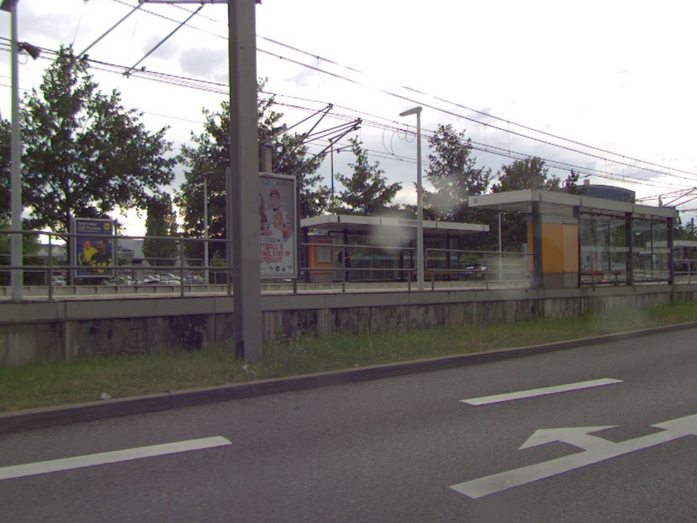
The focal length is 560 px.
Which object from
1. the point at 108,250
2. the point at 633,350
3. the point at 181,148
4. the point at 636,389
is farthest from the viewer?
the point at 181,148

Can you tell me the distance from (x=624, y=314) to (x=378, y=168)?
3275 centimetres

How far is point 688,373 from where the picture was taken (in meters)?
8.56

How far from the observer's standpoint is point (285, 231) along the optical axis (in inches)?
405

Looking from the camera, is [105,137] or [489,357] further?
[105,137]

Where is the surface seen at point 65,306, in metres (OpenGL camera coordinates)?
(-3.95, -0.61, -7.41)

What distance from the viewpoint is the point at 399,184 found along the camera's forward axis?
44.4 metres

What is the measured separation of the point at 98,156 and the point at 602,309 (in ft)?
76.7

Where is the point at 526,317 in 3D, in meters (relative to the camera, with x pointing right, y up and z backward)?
(4.35, -1.33, -14.38)

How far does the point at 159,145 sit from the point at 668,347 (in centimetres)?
2731

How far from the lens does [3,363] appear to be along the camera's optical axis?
6295 millimetres

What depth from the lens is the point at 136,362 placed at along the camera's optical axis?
6.72m

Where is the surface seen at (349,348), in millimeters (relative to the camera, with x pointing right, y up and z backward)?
(2, -1295, -8684)

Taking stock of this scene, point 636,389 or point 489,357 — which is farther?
point 489,357

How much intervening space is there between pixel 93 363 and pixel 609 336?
1051 cm

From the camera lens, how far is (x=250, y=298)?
7.90 meters

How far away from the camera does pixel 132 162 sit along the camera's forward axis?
2850 centimetres

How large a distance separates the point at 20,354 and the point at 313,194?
30.5 meters

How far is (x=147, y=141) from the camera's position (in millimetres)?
27895

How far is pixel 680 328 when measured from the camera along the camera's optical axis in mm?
14417

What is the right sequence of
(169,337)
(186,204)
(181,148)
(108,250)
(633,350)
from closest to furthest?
(169,337), (633,350), (108,250), (181,148), (186,204)

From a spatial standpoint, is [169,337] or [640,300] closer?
[169,337]

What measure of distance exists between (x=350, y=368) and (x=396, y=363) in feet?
3.03
